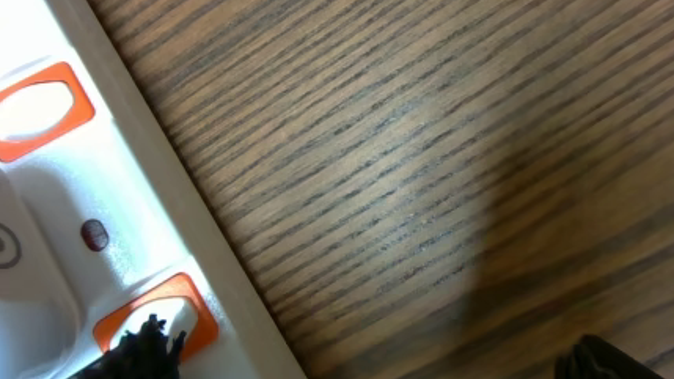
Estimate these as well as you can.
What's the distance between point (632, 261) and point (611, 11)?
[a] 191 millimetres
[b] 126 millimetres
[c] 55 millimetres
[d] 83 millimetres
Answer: [c] 55 millimetres
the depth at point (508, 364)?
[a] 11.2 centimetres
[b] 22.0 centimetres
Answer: [a] 11.2 centimetres
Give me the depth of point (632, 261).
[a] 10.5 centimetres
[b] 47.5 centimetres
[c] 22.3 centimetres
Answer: [a] 10.5 centimetres
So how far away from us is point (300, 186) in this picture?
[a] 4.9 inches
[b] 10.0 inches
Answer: [a] 4.9 inches
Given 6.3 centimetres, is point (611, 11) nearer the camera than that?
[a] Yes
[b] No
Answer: [b] No
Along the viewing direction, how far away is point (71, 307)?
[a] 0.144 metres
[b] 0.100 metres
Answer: [b] 0.100 metres
